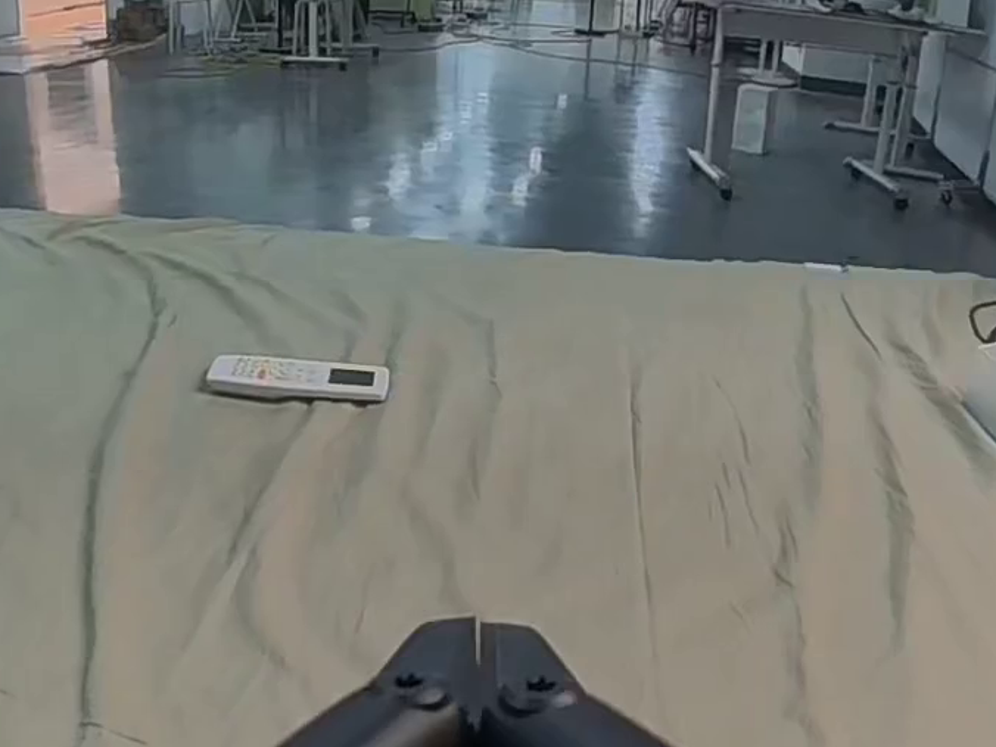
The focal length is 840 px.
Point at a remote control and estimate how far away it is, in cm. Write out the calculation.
Pixel: (249, 377)
Edge pixels: (207, 373), (387, 386)
Size in the image = sqrt((387 - 207)**2 + (386 - 373)**2) = 180 px
Real size ~ 16.0 cm
Depth = focal length * real size / size in the image = 840 * 16.0 / 180 = 74.7 cm
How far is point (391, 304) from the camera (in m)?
0.88
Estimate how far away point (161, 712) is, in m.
0.39
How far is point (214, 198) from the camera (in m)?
2.97
